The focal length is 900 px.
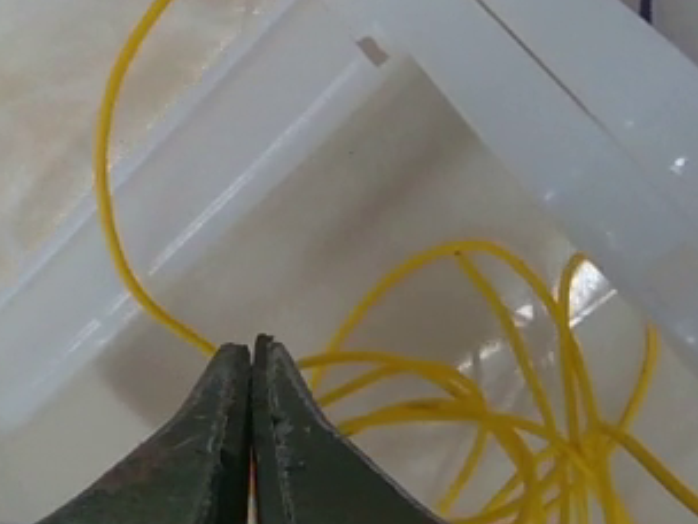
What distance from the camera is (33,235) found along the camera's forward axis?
0.613 ft

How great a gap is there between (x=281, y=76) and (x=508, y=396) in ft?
0.284

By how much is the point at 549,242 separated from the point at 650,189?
0.247 feet

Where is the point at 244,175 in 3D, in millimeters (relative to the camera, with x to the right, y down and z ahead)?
(-16, -13, 138)

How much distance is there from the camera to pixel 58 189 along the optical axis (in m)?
0.184

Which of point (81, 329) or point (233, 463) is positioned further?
point (81, 329)

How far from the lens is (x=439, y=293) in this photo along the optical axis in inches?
7.15

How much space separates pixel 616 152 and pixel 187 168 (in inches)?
2.62

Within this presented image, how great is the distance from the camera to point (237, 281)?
0.606 feet

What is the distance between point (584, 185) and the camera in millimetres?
103

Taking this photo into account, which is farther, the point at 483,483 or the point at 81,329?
the point at 483,483

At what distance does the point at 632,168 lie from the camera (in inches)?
4.02

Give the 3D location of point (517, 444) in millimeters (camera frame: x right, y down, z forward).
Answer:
(34, 37, 189)

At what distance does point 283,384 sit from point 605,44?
5.8 cm

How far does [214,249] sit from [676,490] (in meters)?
0.111

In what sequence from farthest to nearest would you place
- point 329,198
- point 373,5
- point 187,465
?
1. point 329,198
2. point 373,5
3. point 187,465

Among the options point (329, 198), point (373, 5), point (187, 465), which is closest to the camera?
point (187, 465)

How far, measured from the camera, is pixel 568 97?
10.5 cm

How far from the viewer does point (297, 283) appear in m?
0.184

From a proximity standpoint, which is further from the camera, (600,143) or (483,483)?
(483,483)

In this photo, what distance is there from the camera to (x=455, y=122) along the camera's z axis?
17.2 cm

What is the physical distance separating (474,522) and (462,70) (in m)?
0.114

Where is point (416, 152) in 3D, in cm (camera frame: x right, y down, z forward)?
(1.3, -2.1, 17.4)
